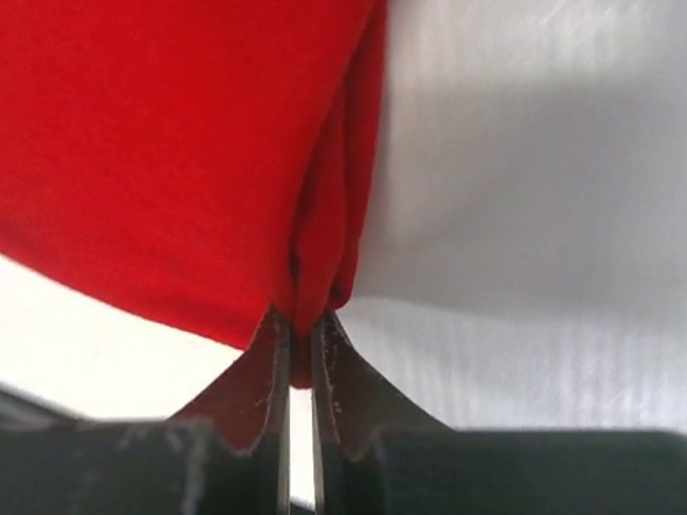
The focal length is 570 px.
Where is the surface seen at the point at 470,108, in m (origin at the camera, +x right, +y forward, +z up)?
(0.028, 0.126, 0.033)

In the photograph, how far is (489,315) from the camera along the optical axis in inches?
5.86

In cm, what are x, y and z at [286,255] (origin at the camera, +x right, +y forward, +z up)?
(-1.6, 15.9, 0.1)

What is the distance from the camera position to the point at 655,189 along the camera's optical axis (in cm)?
12.0

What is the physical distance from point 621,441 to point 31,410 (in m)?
0.320

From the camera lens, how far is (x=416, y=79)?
5.08 inches

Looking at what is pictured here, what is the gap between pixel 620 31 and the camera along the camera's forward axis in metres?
0.105

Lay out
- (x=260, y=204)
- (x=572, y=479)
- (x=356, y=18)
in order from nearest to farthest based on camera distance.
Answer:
(x=572, y=479), (x=356, y=18), (x=260, y=204)

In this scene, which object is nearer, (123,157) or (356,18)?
(356,18)

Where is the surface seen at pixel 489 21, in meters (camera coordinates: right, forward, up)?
(0.029, 0.115, 0.047)

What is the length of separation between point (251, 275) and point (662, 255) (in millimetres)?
105

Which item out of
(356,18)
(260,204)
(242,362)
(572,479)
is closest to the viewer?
(572,479)

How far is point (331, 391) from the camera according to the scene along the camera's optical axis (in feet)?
0.290

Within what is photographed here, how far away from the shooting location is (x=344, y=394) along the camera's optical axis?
0.285 feet

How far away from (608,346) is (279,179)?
90mm

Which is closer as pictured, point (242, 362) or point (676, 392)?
point (242, 362)

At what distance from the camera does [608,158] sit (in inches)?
4.70

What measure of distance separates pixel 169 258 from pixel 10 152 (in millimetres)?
77

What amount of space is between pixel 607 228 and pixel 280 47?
8.5cm

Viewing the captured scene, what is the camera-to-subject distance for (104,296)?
21.3cm

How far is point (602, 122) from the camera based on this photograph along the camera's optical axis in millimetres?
116

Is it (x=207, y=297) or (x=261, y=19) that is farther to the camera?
(x=207, y=297)

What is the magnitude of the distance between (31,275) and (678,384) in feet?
0.789
